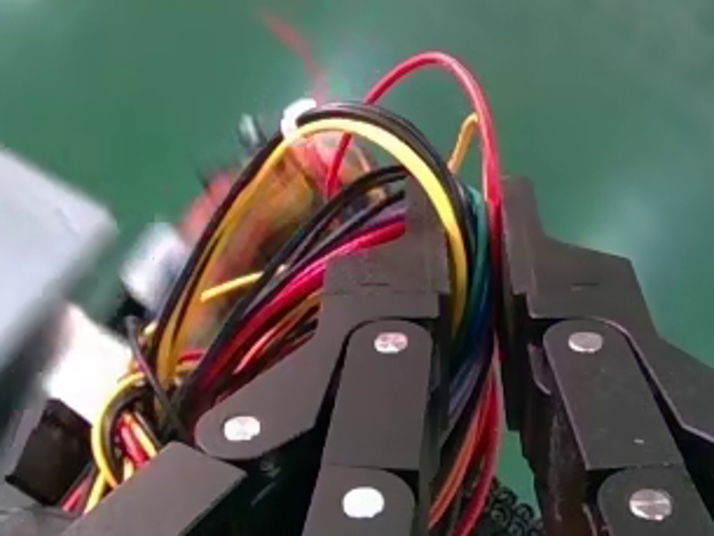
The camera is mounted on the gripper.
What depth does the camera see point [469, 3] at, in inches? The depth is 102.2 inches.
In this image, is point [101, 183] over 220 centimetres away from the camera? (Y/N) N
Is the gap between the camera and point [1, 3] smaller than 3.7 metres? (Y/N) Y
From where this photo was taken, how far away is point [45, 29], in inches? Close to 71.1 inches.
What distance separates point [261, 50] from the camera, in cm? The camera is 205.2 centimetres from point [261, 50].
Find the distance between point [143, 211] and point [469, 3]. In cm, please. Just about 128.5 centimetres.
